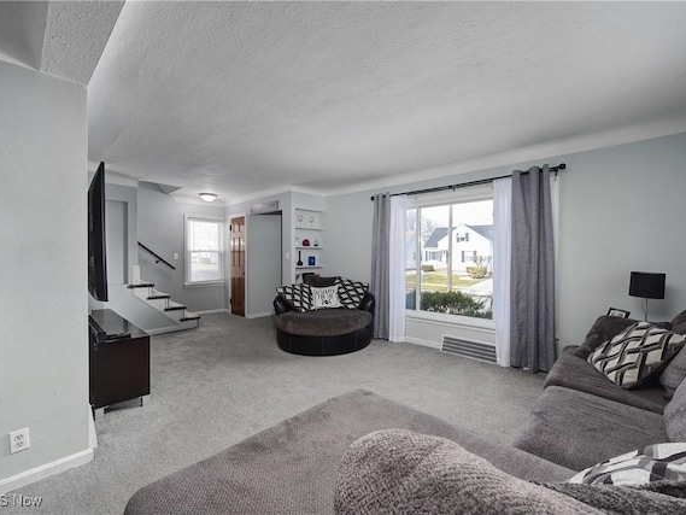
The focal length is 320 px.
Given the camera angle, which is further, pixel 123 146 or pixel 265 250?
pixel 265 250

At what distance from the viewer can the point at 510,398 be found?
280cm

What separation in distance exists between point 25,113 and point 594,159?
447cm

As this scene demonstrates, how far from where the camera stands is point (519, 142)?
326 cm

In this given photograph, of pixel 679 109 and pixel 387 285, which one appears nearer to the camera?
pixel 679 109

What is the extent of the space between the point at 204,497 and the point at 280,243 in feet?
20.8

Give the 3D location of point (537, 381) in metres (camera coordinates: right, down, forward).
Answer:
(1.98, 1.26, 3.15)

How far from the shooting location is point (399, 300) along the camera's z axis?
4.71 metres

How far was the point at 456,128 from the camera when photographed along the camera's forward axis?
9.64ft

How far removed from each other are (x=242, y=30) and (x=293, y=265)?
13.5 ft

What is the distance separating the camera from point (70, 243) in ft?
6.56

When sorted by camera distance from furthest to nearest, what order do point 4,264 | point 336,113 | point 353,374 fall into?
point 353,374
point 336,113
point 4,264

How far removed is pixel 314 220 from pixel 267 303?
2151 millimetres

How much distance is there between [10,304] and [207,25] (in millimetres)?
1817

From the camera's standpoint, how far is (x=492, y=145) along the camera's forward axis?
11.0ft

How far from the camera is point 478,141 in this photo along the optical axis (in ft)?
10.7

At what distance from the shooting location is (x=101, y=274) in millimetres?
2138

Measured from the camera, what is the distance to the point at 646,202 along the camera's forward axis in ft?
9.26

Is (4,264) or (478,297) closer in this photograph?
(4,264)

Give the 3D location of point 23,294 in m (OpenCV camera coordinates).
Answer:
(-1.75, 0.20, 1.87)

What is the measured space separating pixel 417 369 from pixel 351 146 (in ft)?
8.52

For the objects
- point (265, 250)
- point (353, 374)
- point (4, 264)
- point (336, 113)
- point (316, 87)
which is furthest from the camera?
point (265, 250)

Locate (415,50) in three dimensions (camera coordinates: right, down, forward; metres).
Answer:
(0.42, -1.19, 1.81)
